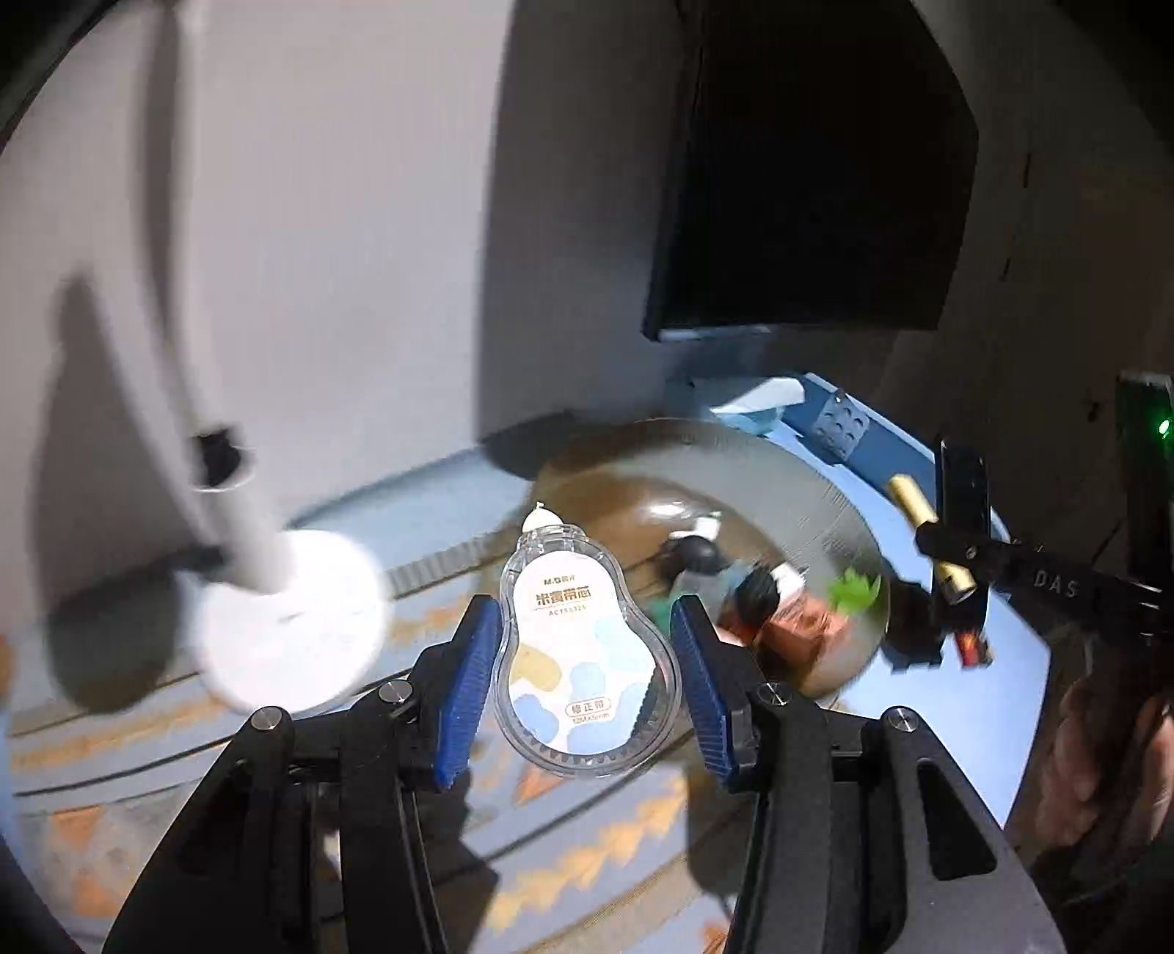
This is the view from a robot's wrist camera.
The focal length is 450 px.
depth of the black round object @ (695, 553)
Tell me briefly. Somewhere near 12.8 inches.
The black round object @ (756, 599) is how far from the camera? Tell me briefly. Its depth is about 11.2 inches.
